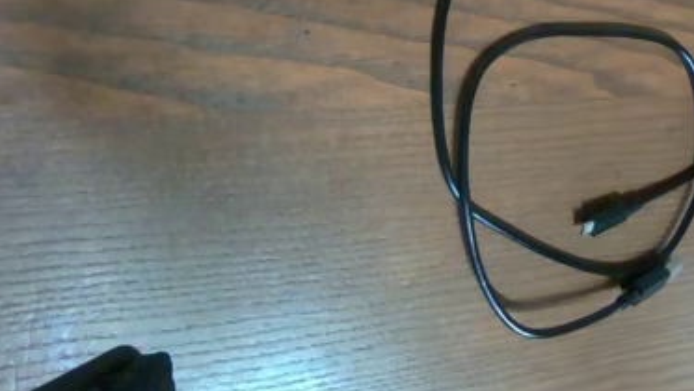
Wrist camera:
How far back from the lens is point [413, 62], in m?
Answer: 0.235 m.
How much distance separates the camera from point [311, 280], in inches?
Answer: 9.4 in.
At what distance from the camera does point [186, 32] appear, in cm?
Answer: 21.3 cm.
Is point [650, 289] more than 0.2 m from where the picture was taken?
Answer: Yep.
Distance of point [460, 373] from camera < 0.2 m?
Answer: Nope.
